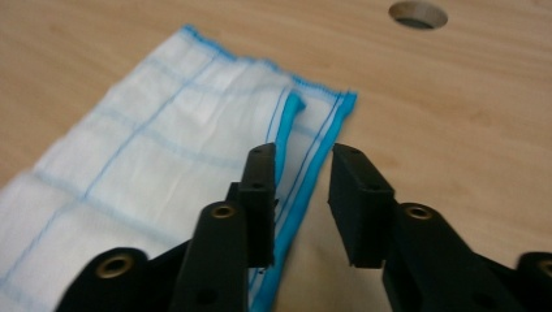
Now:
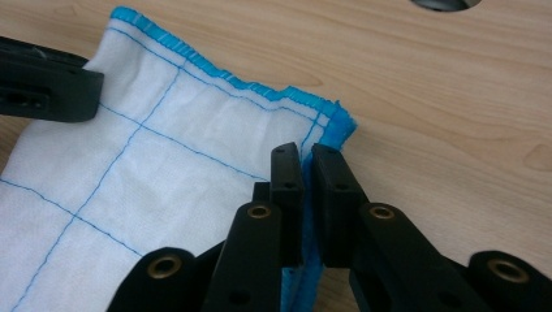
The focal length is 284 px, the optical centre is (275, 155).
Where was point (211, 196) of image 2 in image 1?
[246, 125]
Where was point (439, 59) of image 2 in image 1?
[413, 57]
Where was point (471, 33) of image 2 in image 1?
[437, 43]
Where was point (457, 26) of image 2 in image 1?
[427, 39]
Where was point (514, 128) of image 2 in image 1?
[465, 101]
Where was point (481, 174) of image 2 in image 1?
[441, 126]
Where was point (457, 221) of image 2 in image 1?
[424, 153]
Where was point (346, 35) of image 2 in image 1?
[347, 39]
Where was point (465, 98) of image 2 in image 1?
[431, 81]
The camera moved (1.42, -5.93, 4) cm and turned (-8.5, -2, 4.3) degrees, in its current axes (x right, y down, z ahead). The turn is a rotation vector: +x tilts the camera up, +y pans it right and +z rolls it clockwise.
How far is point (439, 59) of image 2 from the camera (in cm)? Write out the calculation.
Same point in image 1: (413, 57)
Lens distortion: small
Without the rotation = (413, 57) rotated by (8.5, 2, -4.3) degrees = (426, -7)
Parallax in y = -7 - 59 = -66 px
Pixels from centre = -7 - 155 = -162 px
Depth = (focal length × move down - pixels from centre × move ahead) / parallax = (284 × (-5.93) - (-162) × 4) / (-66) = (-1684.12 - (-648)) / (-66) = -1036.12 / (-66) = 15.7 cm
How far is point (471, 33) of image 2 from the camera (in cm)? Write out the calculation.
Same point in image 1: (437, 43)
Lens distortion: small
Without the rotation = (437, 43) rotated by (8.5, 2, -4.3) degrees = (452, -26)
Parallax in y = -26 - 33 = -59 px
Pixels from centre = -26 - 155 = -181 px
Depth = (focal length × move down - pixels from centre × move ahead) / parallax = (284 × (-5.93) - (-181) × 4) / (-59) = (-1684.12 - (-724)) / (-59) = -960.12 / (-59) = 16.3 cm
